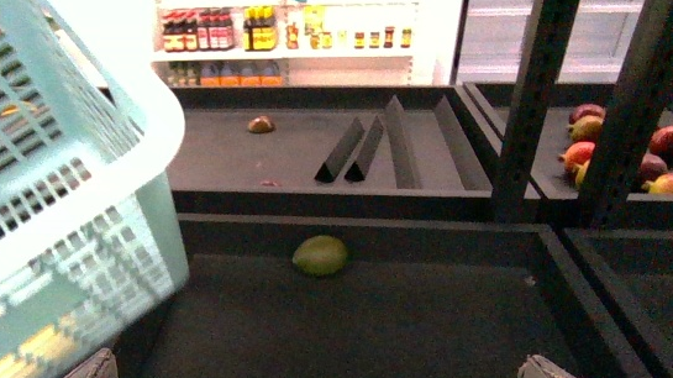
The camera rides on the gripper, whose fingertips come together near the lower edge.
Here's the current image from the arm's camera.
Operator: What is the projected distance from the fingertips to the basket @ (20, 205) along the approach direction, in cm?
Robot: That'd be 34.2 centimeters.
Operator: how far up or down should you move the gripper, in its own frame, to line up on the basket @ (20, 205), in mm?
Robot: Shift 113 millimeters down.
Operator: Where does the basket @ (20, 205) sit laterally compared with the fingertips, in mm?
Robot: I'd say 249 millimeters to the left.
